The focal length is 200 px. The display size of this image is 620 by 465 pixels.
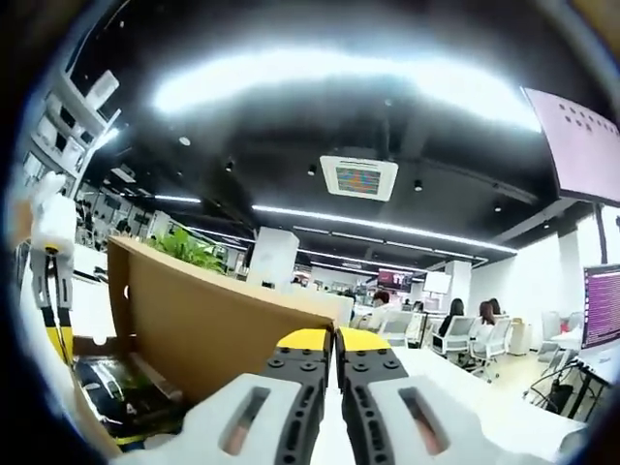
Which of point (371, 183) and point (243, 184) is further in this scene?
point (243, 184)

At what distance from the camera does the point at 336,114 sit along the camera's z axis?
6.336ft

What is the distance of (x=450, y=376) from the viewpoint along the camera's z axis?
1.587 feet

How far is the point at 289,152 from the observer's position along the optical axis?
8.602 ft

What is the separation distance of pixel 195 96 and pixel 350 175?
2.342 m

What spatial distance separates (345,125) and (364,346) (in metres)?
2.373

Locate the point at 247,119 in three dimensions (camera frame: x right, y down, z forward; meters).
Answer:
(-0.966, -1.456, 2.093)

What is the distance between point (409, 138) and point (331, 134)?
0.923 metres

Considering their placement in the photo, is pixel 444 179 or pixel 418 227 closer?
pixel 444 179

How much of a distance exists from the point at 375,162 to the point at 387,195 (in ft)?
2.430

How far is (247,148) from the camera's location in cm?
261.0

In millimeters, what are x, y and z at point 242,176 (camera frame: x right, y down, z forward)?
(-1474, -1071, 3317)

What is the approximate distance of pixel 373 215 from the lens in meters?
3.894

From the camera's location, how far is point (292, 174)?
309.8cm

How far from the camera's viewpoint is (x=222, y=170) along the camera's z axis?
316.4cm

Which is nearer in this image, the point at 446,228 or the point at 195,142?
the point at 195,142

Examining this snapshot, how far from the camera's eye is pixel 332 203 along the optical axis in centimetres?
373.1
